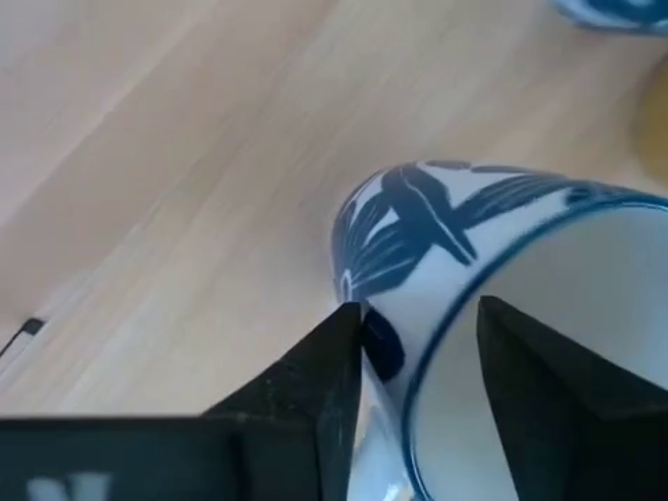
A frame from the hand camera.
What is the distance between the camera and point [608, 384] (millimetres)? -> It's roughly 62 mm from the lens.
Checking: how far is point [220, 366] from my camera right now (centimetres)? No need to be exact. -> It's 35 cm away.
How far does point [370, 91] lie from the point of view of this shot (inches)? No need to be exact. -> Its depth is about 12 in.
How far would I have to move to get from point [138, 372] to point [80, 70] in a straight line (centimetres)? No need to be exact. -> Somewhere around 20 cm.
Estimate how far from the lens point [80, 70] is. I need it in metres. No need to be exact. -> I'd say 0.27 m.
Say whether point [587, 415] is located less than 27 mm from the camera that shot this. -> Nope
